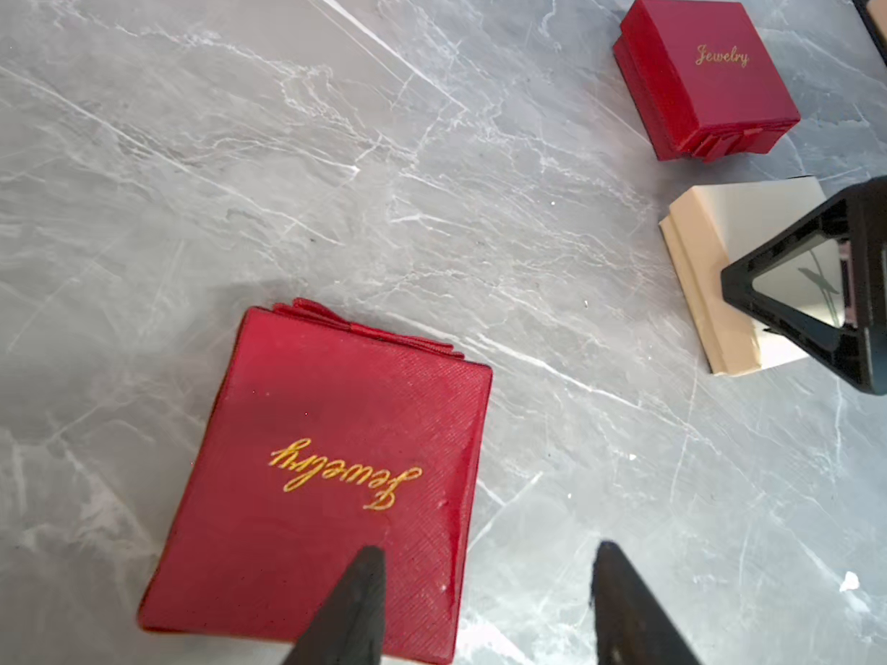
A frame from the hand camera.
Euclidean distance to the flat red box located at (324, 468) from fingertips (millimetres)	75
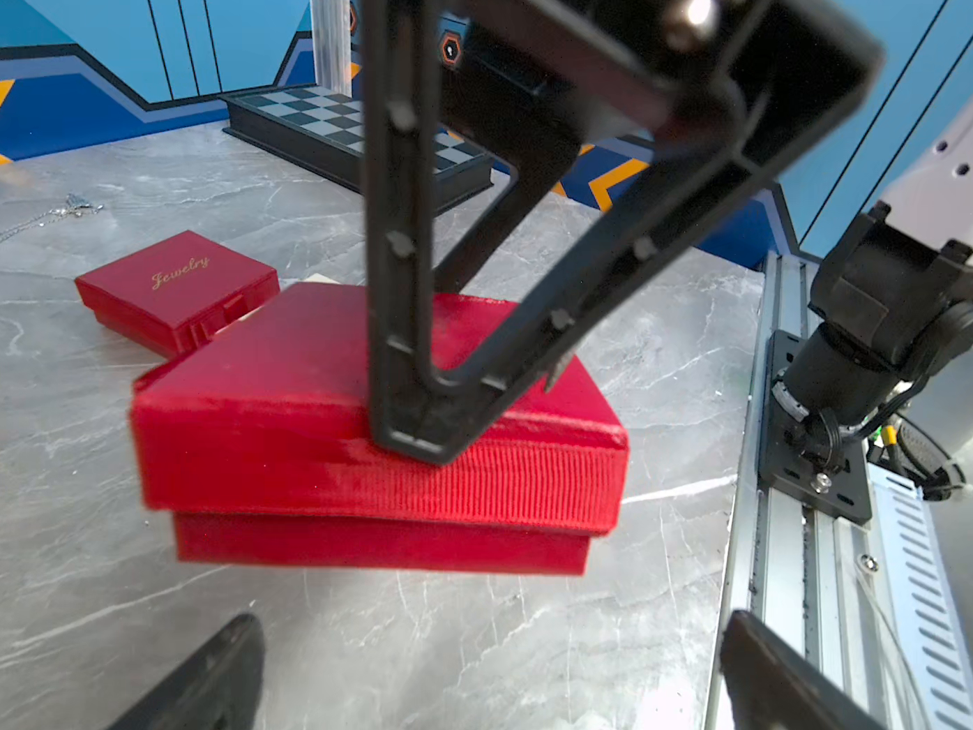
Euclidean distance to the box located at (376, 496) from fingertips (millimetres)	38
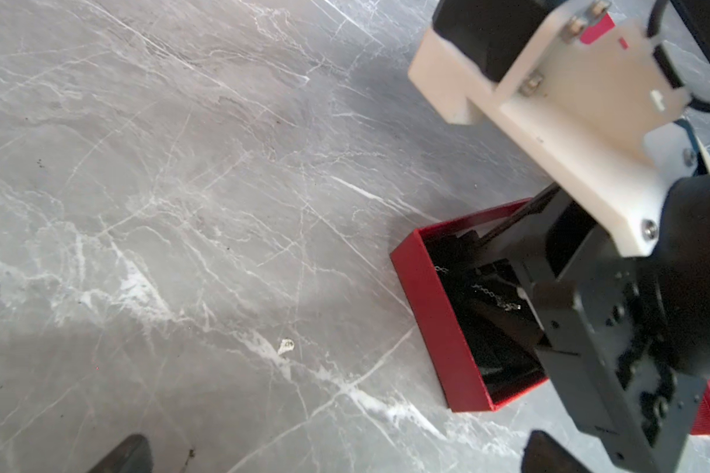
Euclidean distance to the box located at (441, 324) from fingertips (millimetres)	103
